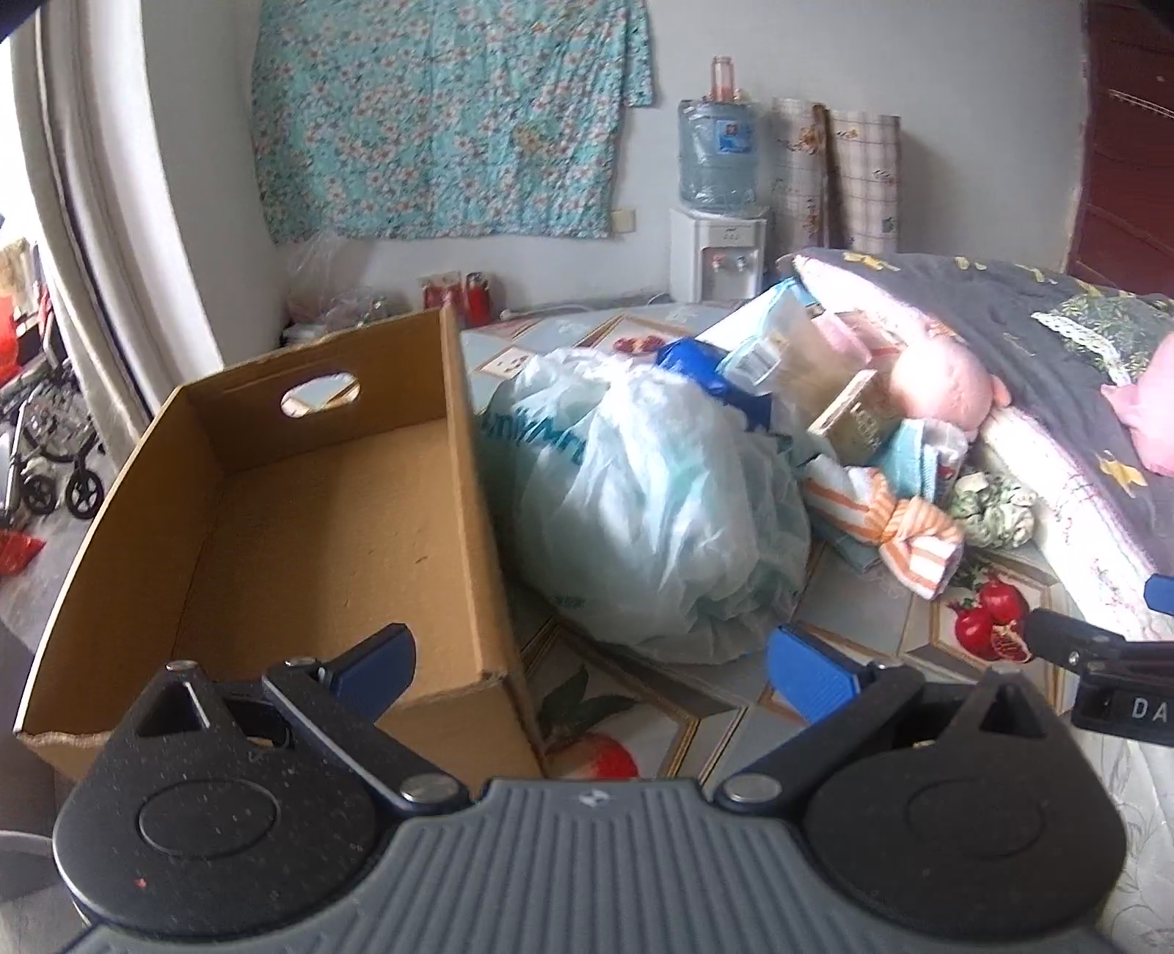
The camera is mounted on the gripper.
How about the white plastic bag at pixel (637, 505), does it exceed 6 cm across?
yes
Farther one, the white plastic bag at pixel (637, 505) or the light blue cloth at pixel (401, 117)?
the light blue cloth
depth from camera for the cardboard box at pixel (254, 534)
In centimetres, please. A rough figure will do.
41 cm
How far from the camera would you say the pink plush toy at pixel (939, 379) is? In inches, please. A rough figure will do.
15 in
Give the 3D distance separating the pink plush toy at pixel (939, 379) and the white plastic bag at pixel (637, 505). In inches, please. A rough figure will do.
12 in
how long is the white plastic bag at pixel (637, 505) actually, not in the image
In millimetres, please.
235 mm
